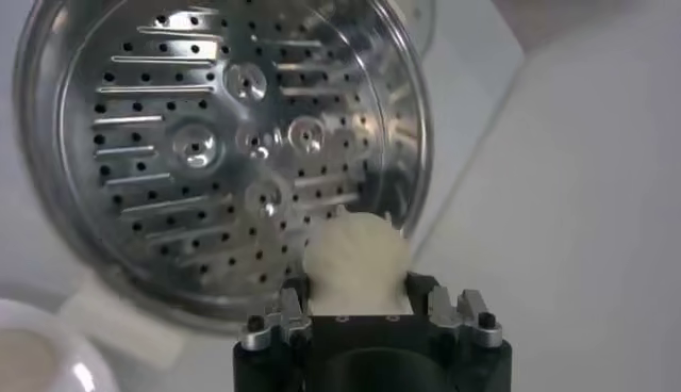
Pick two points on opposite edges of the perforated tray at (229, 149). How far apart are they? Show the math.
Actual span ~ 31.0 cm
Opposite edges: (30, 165), (430, 165)
Span in the image = 430 - 30 = 400 px
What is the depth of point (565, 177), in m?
0.49
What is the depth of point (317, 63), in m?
0.35
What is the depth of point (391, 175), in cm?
37.0
